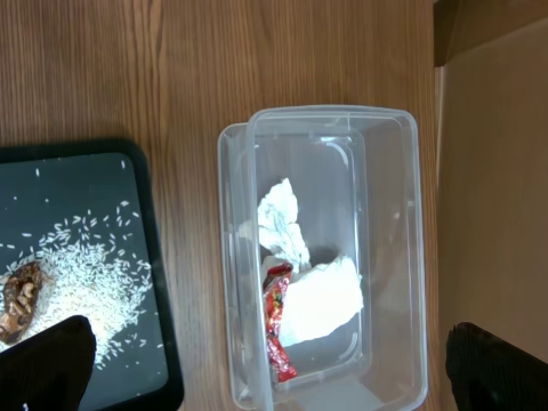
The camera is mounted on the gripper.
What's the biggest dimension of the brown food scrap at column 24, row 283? ~7.1cm
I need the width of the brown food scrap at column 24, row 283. ~2.7cm
